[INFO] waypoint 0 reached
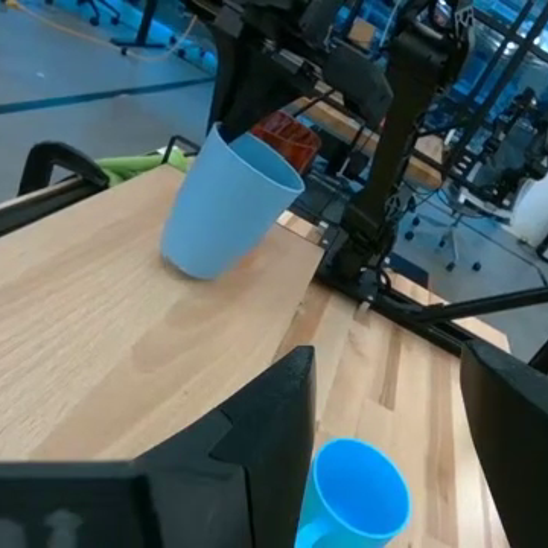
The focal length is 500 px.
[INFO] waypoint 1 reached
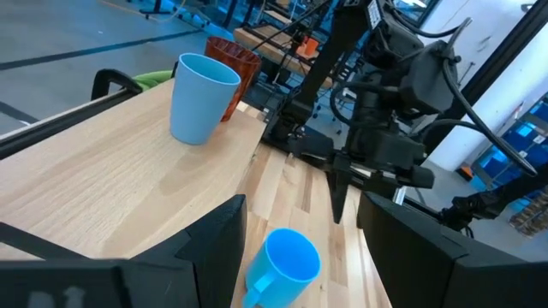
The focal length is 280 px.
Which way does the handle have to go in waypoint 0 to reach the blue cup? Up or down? up
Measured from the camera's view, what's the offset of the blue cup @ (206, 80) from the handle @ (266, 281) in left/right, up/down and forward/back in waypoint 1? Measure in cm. 6.7 left, 24.8 up, 3.2 back
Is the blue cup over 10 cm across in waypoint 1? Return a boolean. false
